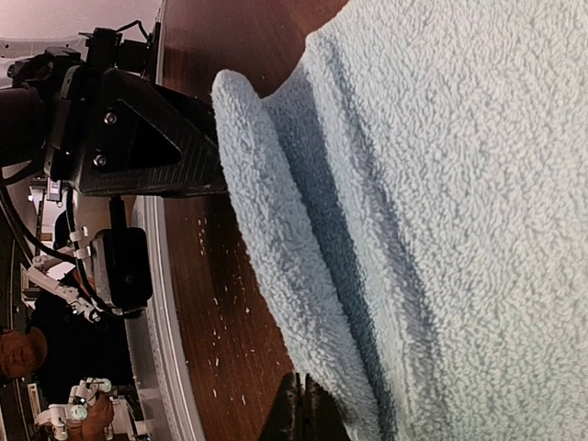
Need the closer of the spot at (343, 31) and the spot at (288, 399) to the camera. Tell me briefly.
That would be the spot at (288, 399).
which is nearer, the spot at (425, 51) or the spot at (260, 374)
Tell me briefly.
Going with the spot at (425, 51).
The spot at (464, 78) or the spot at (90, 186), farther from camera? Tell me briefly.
Probably the spot at (90, 186).
